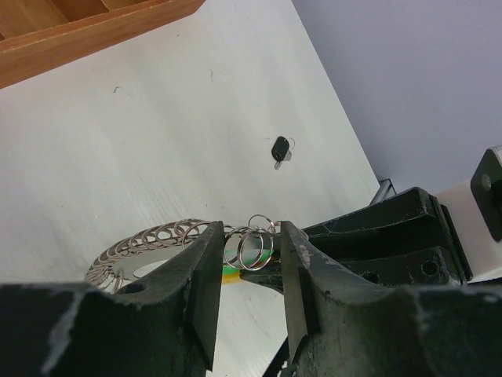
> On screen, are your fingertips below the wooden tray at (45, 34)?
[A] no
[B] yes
[B] yes
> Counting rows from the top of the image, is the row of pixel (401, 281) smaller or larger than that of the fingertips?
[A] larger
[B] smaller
[A] larger
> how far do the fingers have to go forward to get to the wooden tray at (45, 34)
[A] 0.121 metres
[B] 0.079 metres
[A] 0.121 metres
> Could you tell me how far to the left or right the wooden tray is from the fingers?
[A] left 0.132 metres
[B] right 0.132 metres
[A] left 0.132 metres
